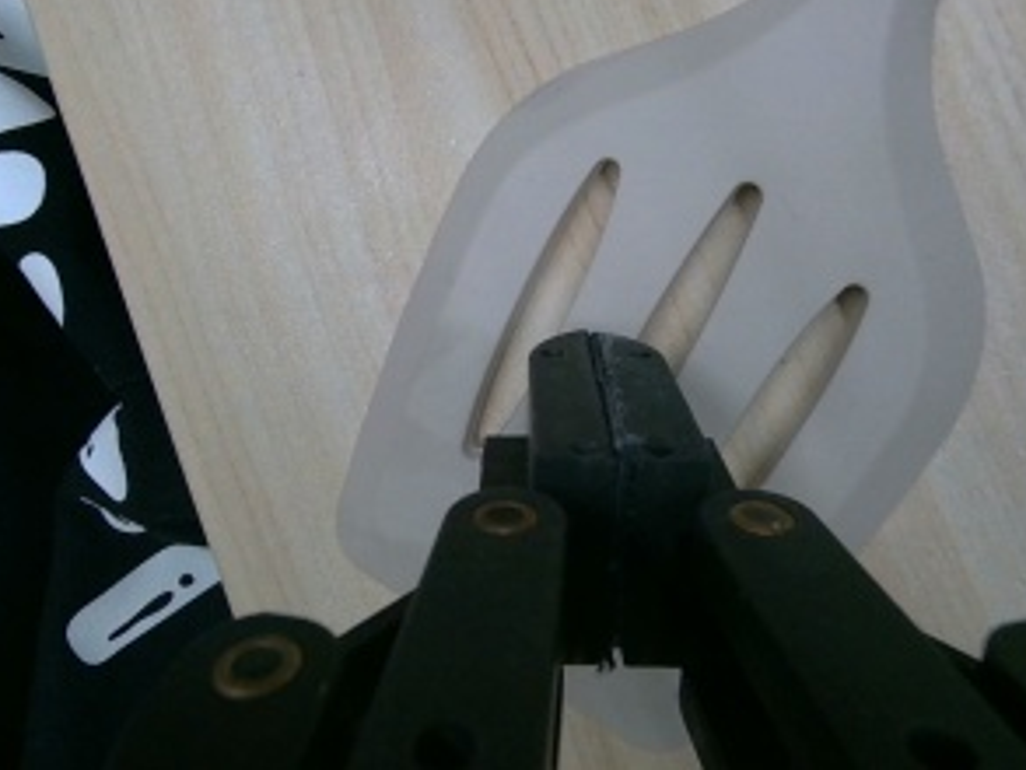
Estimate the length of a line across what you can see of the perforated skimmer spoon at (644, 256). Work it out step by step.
True size ~ 7.9 cm
Endpoints: (421, 269), (966, 239)
Size in pixels = sqrt((966 - 421)**2 + (269 - 239)**2) = 546 px
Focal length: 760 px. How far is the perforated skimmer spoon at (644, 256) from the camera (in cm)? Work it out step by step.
Depth = focal length * true size / size in pixels = 760 * 7.9 / 546 = 11.0 cm
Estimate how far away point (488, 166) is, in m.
0.118
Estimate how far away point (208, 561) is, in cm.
14.3
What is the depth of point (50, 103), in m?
0.150
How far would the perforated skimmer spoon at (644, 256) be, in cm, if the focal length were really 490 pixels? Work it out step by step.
Depth = focal length * true size / size in pixels = 490 * 7.9 / 546 = 7.1 cm
